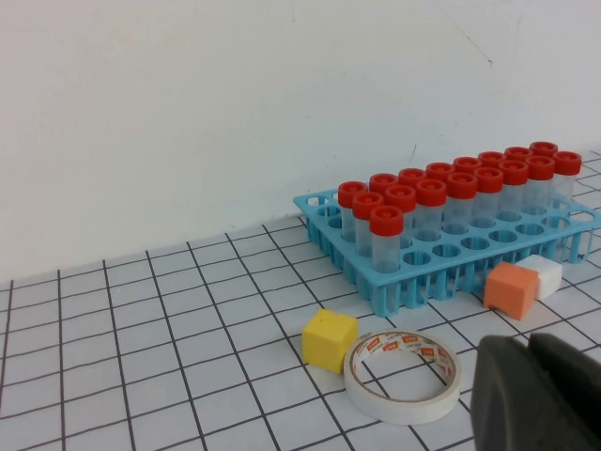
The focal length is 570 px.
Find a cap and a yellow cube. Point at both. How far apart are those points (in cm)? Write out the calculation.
Cap: at (387, 216), depth ≈ 50.6 cm
Yellow cube: at (331, 333), depth ≈ 46.5 cm
Gap in the image plane ≈ 10.9 cm
Depth gap = 50.6 − 46.5 = 4.1 cm
Total distance = √(gap in the image plane² + depth gap²) = √(10.9² + 4.1²) = 11.6 cm
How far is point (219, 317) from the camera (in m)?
0.546
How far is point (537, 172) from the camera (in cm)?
57.6
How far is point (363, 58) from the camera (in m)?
0.682
